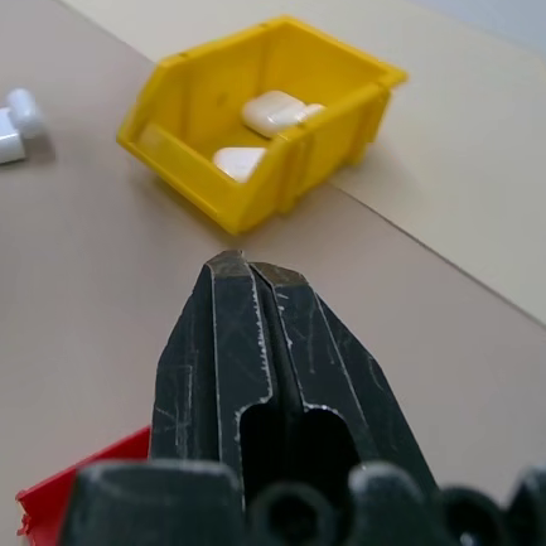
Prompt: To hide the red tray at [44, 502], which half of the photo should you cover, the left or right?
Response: left

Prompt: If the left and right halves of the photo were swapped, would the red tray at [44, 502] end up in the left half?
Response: no

